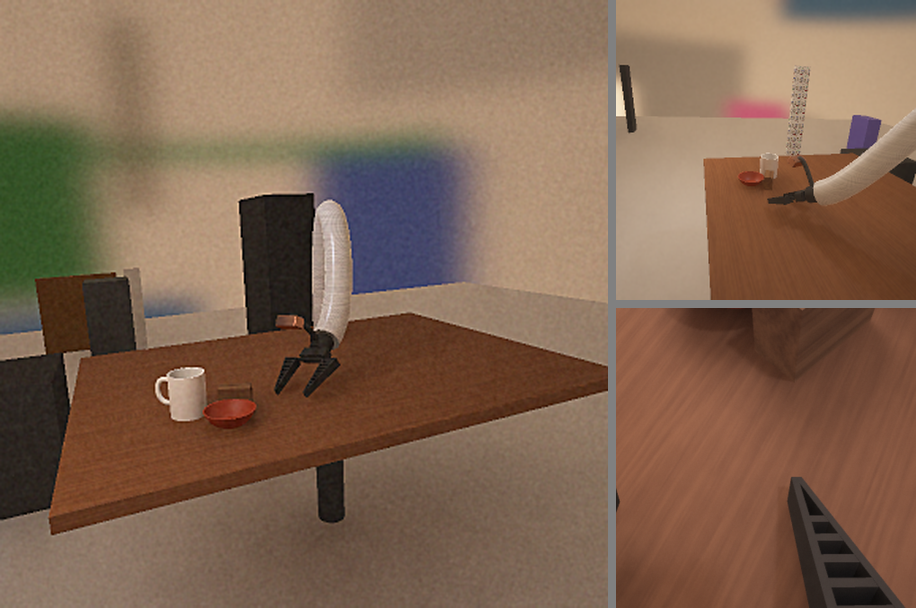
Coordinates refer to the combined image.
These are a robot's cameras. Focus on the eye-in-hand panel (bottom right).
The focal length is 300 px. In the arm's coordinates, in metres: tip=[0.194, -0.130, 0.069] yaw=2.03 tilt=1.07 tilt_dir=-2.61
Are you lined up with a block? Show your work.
Block: pixel (811, 310)
Where the gripper would land if it went straight down: (709, 498)
Error right in the picture ≈ 0.052 m
Error up in the picture ≈ 0.069 m
Picture right, in the arm's axes = (cos(yaw), sin(yaw)) = (cos(2.03), sin(2.03)) = (-0.443, 0.896)
Picture up, in the arm's axes = (-sin(yaw), cos(yaw)) = (-0.896, -0.443)
Move = error right · picture right + error up · picture up = 0.052 · (-0.443, 0.896) + 0.069 · (-0.896, -0.443) = (-0.085, 0.016) m
Goal = tip + move = (0.194, -0.130) + (-0.085, 0.016) = (0.109, -0.114) m
Distance to move = √((-0.085)² + 0.016²) = 0.086 m
Lined up (within 0.02 m)? 0.086 ≥ 0.02, so no
